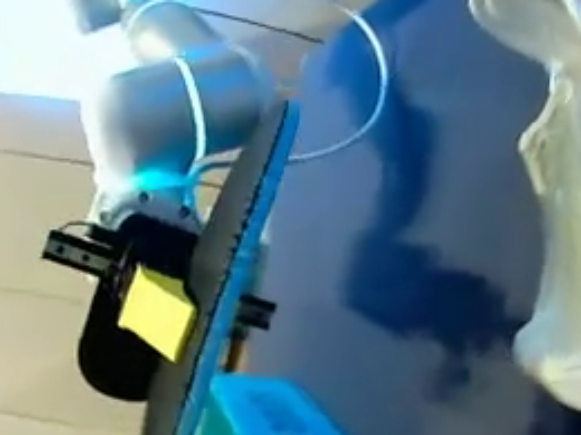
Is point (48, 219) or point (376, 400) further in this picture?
point (48, 219)

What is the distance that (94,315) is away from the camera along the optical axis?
0.25m

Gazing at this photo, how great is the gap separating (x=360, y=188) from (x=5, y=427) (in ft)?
8.95

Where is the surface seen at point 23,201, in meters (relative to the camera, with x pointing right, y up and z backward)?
(-1.304, 0.110, -2.061)

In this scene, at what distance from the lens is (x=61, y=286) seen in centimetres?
227.8

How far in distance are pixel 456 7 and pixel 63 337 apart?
8.284ft

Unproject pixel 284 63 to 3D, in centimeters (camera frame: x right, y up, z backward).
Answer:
(-2.4, 74.8, -220.5)

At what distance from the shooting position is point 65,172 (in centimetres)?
207.2

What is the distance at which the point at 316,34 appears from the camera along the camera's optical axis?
2205mm

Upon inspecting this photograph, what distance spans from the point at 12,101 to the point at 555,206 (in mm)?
2236

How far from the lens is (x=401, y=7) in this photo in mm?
639

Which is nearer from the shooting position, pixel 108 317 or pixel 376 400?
pixel 108 317

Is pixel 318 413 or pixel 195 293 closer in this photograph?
pixel 195 293

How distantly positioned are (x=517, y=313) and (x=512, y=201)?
0.10 m

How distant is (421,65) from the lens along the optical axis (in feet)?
1.84

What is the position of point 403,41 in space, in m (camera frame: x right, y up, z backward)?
(0.157, 0.250, -0.617)

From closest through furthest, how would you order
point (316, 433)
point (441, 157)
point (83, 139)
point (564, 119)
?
1. point (564, 119)
2. point (441, 157)
3. point (316, 433)
4. point (83, 139)

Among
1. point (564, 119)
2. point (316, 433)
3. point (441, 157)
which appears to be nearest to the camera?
point (564, 119)

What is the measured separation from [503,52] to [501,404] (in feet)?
1.06

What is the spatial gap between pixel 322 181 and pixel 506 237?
45.5cm

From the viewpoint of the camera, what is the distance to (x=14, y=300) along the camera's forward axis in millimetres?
2223

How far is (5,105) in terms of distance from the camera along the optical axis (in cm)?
186.3

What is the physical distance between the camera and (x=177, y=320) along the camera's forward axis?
15.9 centimetres
